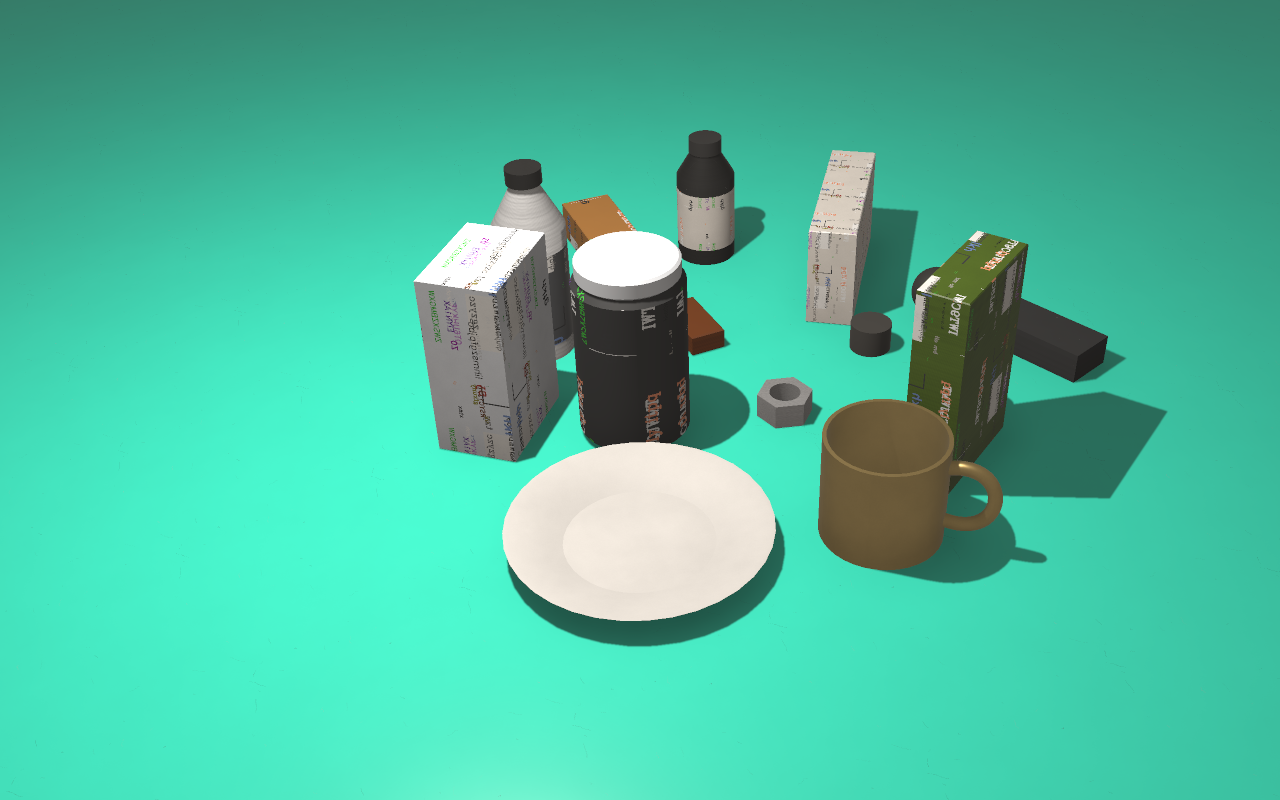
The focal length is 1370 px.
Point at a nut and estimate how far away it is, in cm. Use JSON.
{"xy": [784, 402], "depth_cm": 106.8}
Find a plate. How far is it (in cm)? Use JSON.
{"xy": [639, 531], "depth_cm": 97.5}
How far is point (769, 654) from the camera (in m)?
0.878
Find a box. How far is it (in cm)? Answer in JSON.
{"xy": [489, 339], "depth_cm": 99.1}
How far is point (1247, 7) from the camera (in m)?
1.777
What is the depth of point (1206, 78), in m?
1.596
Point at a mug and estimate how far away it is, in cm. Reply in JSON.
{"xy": [892, 504], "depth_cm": 90.4}
